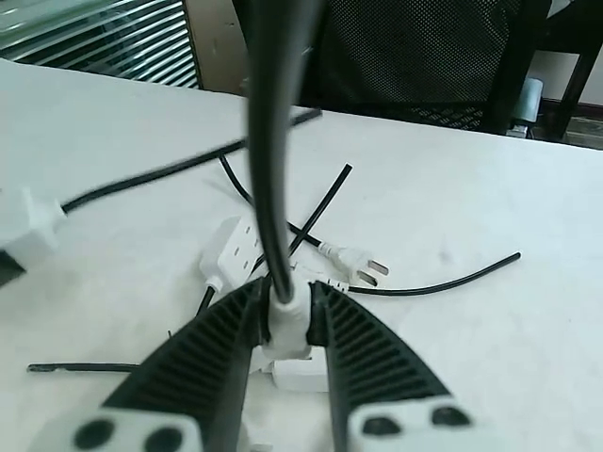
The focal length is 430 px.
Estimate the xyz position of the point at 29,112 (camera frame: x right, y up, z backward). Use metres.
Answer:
(-0.308, 0.124, -0.496)

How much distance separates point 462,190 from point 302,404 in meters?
0.224

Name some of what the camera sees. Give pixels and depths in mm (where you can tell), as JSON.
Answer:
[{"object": "loose plug", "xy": [350, 263], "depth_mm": 296}, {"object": "white block", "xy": [301, 374], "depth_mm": 221}, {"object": "spare socket", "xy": [236, 247]}]

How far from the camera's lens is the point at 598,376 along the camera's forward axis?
0.229 metres

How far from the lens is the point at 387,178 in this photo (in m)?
0.372

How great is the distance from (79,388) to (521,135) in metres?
0.640

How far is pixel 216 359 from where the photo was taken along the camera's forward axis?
0.095m

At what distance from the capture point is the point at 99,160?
1.348ft

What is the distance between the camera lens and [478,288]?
0.911 feet

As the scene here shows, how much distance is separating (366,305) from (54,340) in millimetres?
191

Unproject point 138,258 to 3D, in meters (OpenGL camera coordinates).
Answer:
(-0.114, -0.028, -0.309)

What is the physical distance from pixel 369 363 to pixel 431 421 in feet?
0.070

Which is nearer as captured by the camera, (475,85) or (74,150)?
(74,150)

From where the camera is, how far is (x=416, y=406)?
0.258ft

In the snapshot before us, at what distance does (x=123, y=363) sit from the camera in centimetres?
24.4

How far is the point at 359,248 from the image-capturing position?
0.307 meters

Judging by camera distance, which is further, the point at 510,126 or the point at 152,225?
the point at 510,126

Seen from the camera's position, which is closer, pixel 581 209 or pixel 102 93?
pixel 581 209
